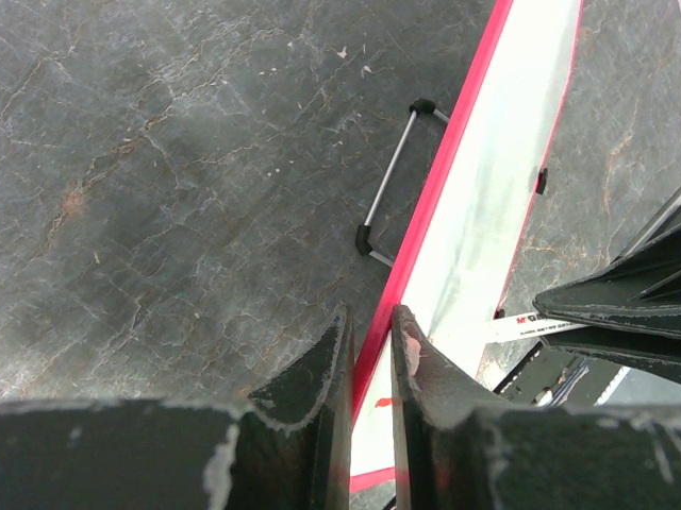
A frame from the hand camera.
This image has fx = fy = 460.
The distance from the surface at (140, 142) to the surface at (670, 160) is 69.3 cm.
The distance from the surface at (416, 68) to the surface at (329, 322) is 24.4 cm.
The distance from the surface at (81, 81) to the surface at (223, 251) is 13.7 cm.
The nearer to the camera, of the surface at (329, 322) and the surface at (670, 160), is the surface at (329, 322).
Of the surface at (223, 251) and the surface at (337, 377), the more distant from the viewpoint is the surface at (223, 251).
